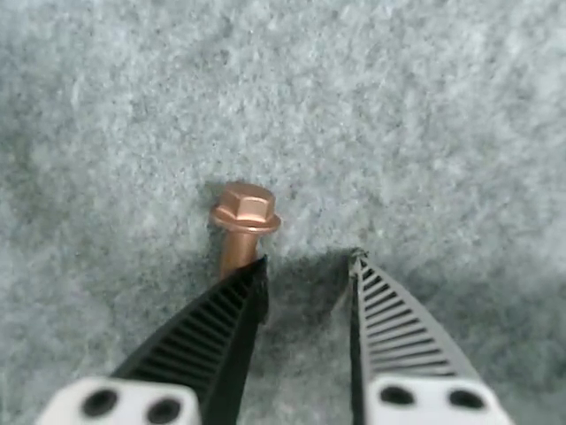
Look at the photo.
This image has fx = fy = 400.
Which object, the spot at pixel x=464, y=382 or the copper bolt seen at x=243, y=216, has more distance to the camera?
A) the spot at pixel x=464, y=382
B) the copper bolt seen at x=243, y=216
B) the copper bolt seen at x=243, y=216

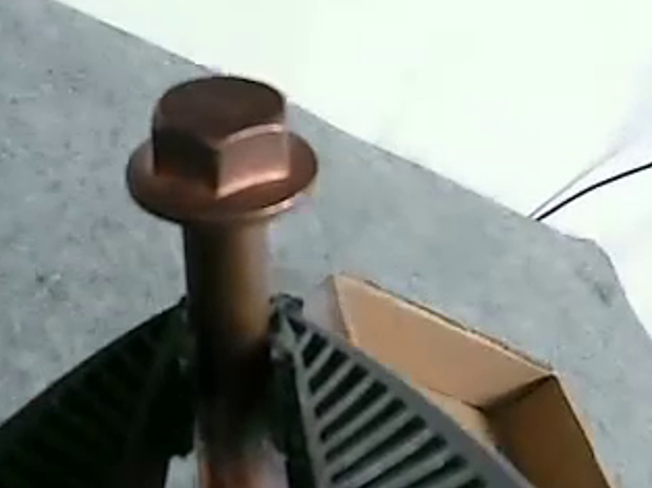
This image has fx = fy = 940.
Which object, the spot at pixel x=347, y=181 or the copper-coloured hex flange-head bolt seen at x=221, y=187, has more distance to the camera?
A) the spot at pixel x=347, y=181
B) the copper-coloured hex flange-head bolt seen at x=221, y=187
A) the spot at pixel x=347, y=181

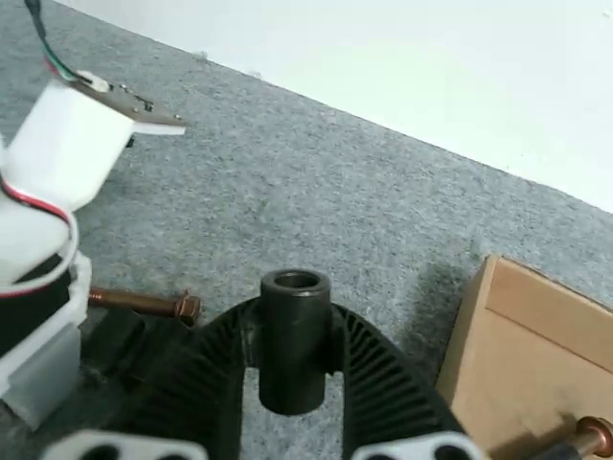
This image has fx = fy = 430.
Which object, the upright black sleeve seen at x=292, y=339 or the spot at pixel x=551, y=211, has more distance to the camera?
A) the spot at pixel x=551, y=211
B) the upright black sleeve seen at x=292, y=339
A) the spot at pixel x=551, y=211

